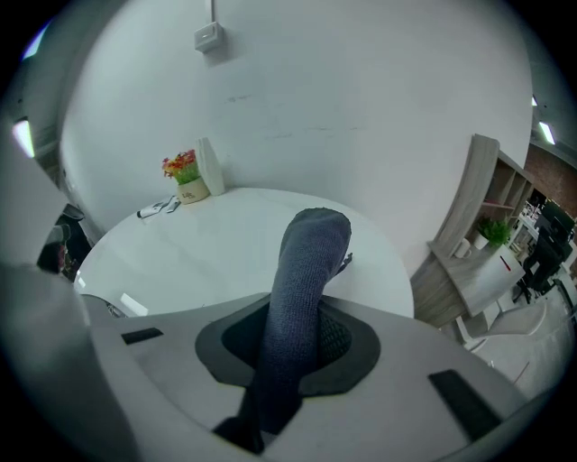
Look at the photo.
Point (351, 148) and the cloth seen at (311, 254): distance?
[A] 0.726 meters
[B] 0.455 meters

B

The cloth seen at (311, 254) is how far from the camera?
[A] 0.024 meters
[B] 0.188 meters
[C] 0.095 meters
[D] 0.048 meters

C

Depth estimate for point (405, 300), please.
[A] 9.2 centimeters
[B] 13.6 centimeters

B

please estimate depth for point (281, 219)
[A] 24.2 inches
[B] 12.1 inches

B

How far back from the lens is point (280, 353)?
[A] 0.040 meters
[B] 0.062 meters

B

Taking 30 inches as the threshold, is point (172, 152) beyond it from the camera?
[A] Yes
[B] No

B

